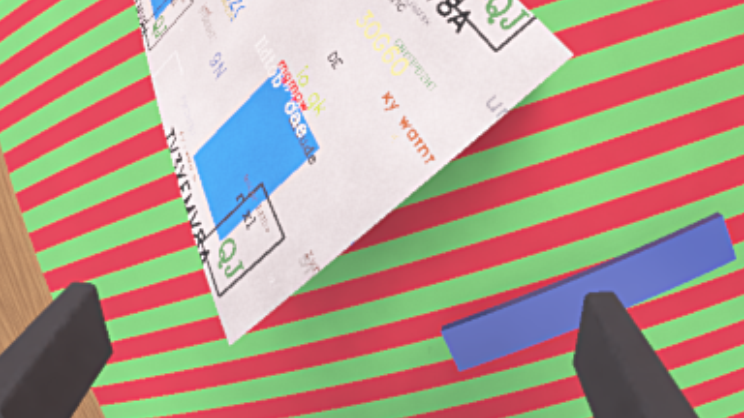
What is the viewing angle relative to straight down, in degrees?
17
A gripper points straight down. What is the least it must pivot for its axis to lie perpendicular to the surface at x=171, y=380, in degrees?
0
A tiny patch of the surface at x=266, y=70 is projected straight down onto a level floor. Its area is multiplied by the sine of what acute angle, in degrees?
55
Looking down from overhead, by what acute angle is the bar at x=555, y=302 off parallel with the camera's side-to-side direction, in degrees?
25
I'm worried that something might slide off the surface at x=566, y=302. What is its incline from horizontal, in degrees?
0
